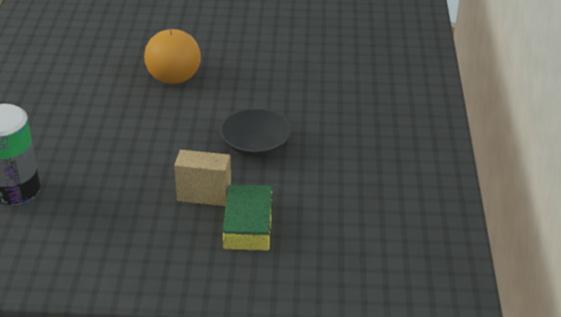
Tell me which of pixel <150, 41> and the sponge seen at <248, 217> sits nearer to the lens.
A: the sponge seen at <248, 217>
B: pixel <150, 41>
A

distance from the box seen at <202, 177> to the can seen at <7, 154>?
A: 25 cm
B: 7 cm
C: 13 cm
A

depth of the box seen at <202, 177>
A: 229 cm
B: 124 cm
B

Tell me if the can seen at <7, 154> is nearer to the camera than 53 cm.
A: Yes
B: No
B

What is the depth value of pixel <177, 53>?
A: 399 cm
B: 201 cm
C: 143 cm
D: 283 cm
C

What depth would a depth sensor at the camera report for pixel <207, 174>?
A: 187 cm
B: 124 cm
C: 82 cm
B

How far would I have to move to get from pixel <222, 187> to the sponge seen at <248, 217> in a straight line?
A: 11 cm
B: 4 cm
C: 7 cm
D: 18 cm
C

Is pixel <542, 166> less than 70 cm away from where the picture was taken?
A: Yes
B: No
B

